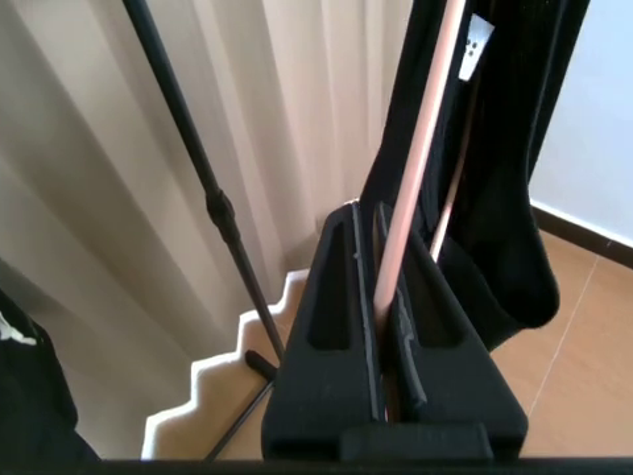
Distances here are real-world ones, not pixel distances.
distance from the point at (571, 165) to the point at (358, 135) is roughly 2 feet
distance from the point at (271, 368) to the point at (306, 124) is roughly 2 feet
distance from the point at (185, 379) to the point at (218, 23) is roughly 3 feet
The point at (306, 124) has a depth from the camera of 4 feet.
